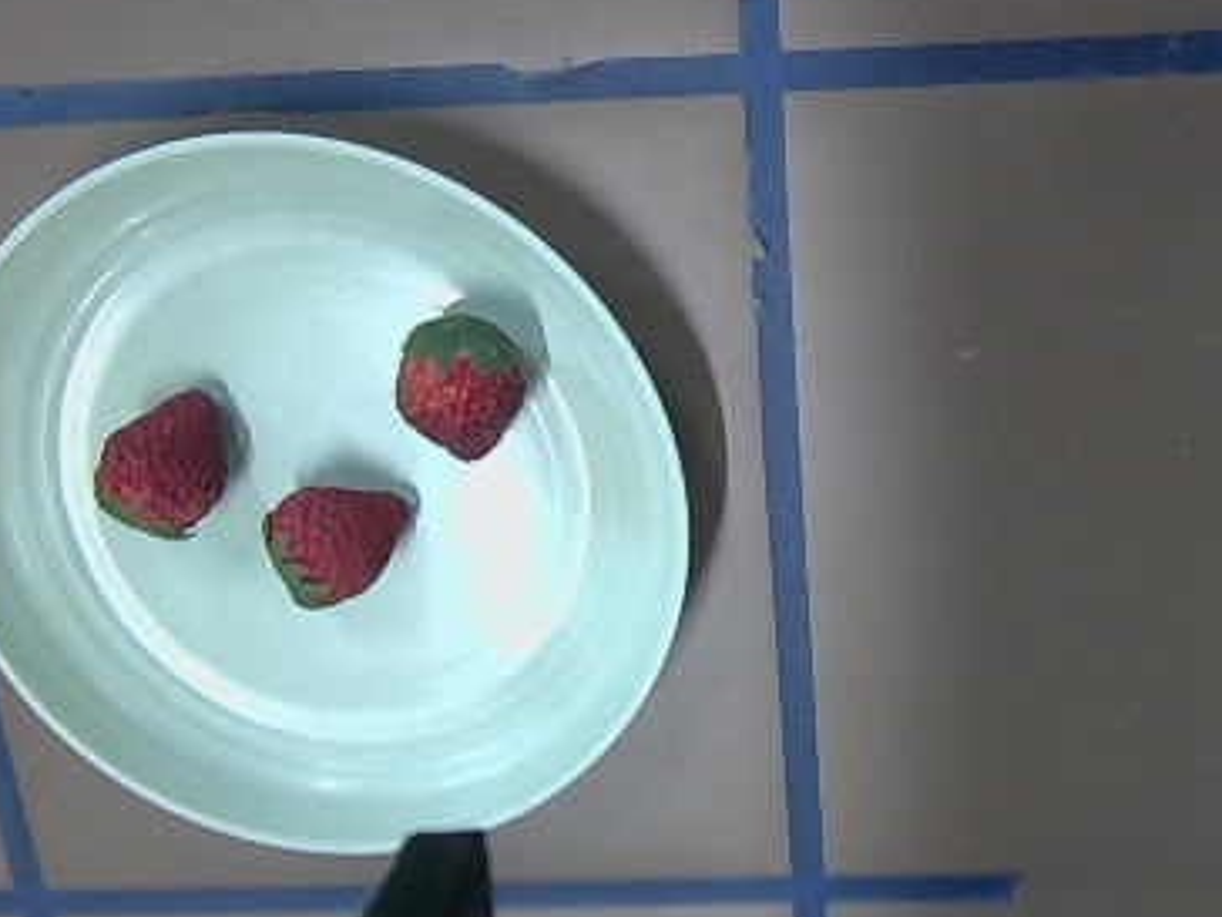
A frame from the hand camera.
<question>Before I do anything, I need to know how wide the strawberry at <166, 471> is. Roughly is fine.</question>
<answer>Just about 4 cm.</answer>
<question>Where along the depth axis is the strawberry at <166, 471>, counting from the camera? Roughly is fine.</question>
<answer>That's 40 cm.</answer>
